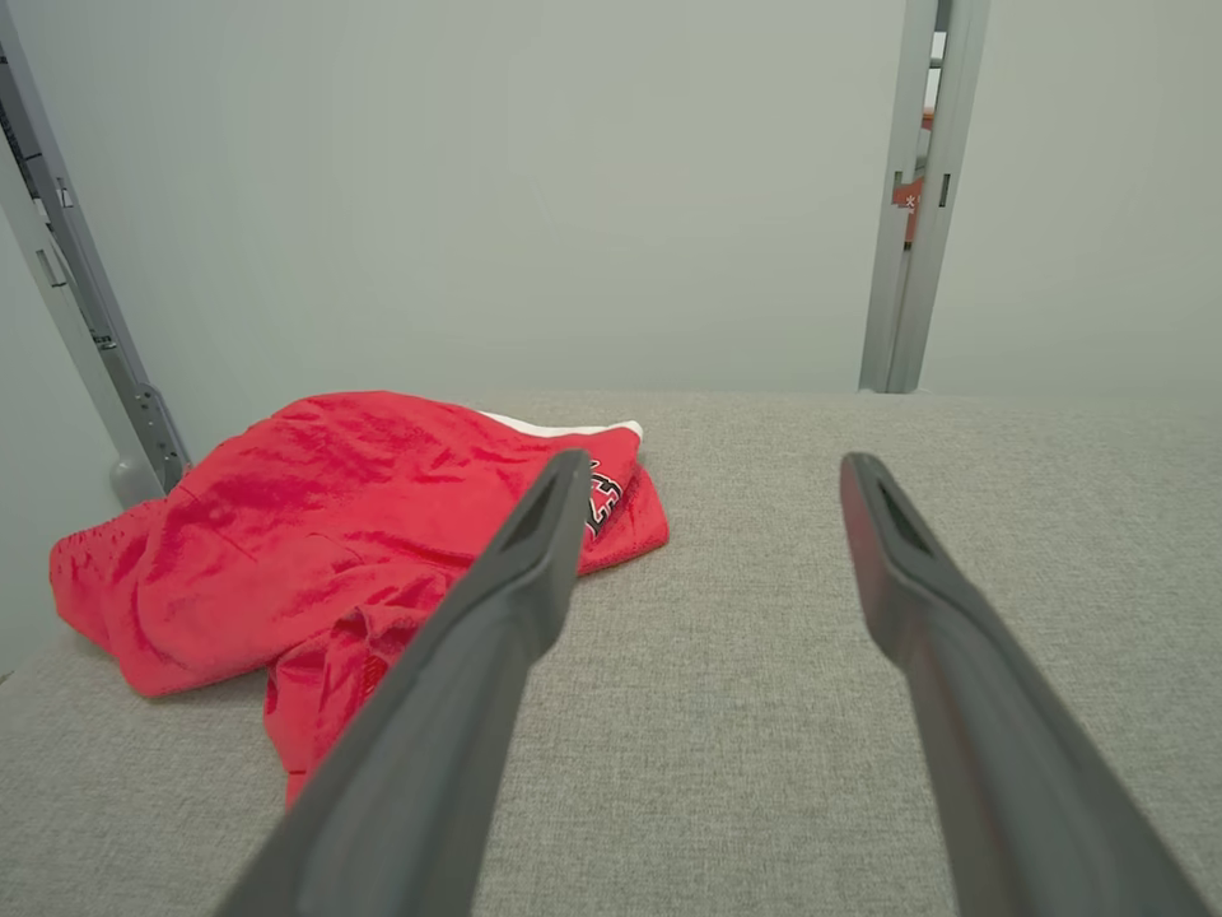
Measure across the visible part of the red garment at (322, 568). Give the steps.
True size ≈ 23.4 cm
Edge pixels: (142, 694), (529, 426)
Size in the image = √((529 - 142)² + (694 - 426)²) = 471 px
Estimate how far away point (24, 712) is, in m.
0.24
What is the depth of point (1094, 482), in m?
0.36
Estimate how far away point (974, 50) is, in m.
0.62
